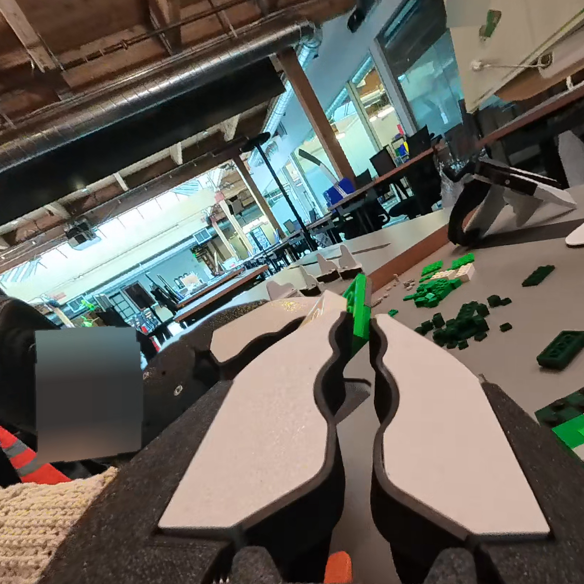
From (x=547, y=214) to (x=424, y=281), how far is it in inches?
7.43

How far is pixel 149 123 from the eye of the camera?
16.936 feet

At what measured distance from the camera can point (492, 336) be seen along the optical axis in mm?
294

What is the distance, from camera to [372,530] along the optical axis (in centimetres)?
18.5

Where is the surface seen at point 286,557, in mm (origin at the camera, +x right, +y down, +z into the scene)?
(-1, 50, 67)

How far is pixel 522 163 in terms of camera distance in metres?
3.98

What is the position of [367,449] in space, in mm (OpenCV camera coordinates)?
(54, 112, 253)

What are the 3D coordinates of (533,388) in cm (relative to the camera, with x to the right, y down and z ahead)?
(14.8, 6.0, 21.0)

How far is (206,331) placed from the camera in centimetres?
23.2

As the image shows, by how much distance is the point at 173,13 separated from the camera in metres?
4.42

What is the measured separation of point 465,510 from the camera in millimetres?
57

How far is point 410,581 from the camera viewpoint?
14.6cm

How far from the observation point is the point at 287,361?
101 millimetres
